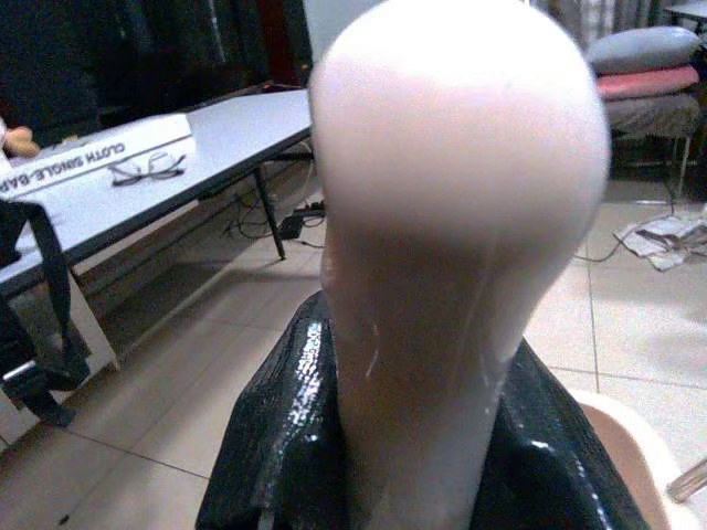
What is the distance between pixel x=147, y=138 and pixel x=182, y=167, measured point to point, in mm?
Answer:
About 261 mm apart.
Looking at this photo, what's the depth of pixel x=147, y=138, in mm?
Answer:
986 mm from the camera.
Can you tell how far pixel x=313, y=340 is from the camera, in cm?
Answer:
Around 6.7 cm.
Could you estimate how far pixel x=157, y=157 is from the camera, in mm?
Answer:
912 mm, roughly.
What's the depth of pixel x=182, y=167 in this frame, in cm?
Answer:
It's 79.9 cm away.
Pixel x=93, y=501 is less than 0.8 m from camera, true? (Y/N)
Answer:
N.
